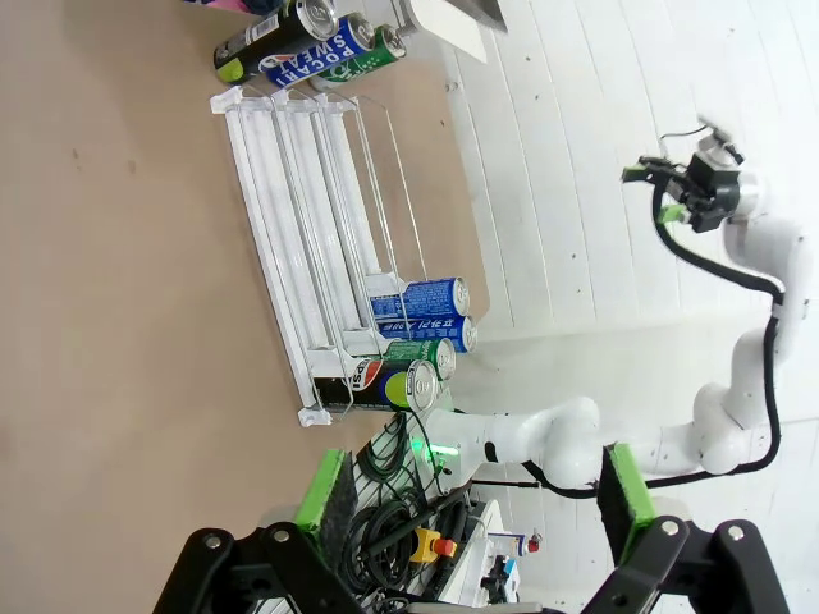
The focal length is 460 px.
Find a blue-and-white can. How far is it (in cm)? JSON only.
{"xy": [439, 297], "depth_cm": 58.2}
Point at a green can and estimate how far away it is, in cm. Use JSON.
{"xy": [388, 50], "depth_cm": 50.5}
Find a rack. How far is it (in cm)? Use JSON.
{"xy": [291, 137], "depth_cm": 52.1}
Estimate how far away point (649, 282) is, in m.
1.726
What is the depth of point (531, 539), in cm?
115.3
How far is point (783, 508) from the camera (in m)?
1.696
